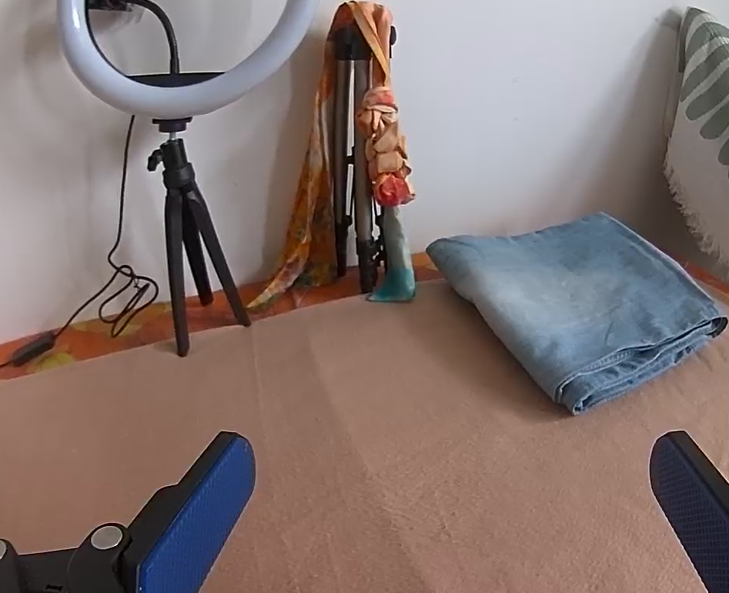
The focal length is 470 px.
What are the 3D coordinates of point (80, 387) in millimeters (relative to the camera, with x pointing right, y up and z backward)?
(-298, -90, -420)

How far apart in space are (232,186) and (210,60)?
148 mm

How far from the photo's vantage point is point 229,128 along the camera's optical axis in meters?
0.494

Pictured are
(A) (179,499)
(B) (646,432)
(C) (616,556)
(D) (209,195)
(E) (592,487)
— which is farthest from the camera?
(D) (209,195)

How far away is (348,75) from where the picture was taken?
469mm

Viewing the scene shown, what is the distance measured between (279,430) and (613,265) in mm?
404

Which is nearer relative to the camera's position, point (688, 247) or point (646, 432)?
point (646, 432)

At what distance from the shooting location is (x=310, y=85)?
49.8 cm

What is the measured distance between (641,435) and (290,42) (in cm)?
45.6

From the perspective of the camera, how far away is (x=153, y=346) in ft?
1.565

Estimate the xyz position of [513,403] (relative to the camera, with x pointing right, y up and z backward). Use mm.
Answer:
(124, -92, -381)

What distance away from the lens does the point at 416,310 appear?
51.5cm

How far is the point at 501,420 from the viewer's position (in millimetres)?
366

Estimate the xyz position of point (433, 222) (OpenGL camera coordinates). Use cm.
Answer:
(9.2, 10.0, -63.7)

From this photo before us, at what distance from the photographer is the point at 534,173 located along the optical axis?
2.132ft

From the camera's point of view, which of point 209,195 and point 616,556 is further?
point 209,195

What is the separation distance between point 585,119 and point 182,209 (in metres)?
0.576

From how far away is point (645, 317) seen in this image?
0.416 m

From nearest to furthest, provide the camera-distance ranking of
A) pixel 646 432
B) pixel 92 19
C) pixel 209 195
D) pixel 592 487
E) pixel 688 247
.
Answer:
pixel 592 487 → pixel 646 432 → pixel 92 19 → pixel 209 195 → pixel 688 247

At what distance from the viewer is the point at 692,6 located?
57.1 cm

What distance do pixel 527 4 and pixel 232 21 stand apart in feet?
1.229

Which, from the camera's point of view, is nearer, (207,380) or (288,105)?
(207,380)

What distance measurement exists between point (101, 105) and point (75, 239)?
0.157m
